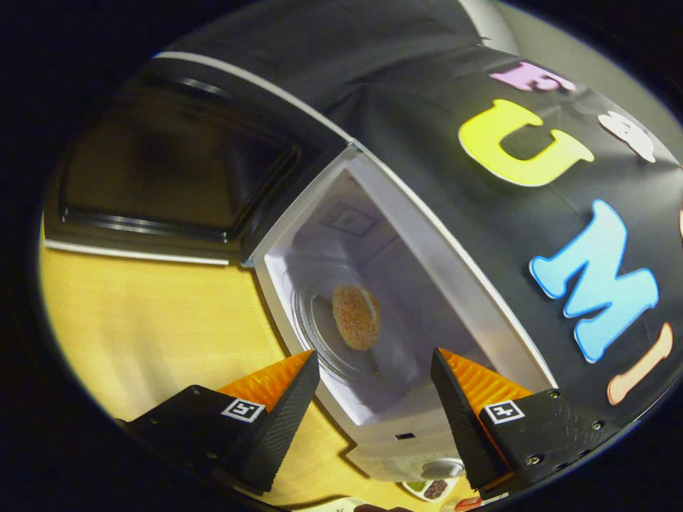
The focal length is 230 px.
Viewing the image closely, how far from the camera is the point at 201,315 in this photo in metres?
0.221

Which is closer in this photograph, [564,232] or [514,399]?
[514,399]

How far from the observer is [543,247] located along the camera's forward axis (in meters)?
0.320

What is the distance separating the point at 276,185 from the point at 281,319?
0.175 m

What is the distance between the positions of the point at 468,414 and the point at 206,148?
0.855ft

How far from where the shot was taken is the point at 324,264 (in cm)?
37.1

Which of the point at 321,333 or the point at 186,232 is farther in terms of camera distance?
the point at 321,333

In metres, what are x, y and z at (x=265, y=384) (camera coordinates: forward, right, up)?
(0.096, -0.043, -0.074)

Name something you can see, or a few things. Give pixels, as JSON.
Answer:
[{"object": "microwave oven", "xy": [419, 284]}, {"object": "food", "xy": [356, 318]}, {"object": "door", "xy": [162, 178]}]

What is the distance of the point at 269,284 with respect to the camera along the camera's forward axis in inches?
10.95

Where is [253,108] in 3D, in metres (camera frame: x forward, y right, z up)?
(0.130, -0.074, 0.127)

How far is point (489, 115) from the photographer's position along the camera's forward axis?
15.48 inches

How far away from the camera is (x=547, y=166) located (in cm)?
31.4

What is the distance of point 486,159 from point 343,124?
1.498 feet

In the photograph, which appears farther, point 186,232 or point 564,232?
point 564,232

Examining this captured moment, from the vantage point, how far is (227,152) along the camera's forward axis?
0.163 m

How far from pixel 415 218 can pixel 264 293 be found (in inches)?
8.60

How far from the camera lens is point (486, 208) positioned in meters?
0.397
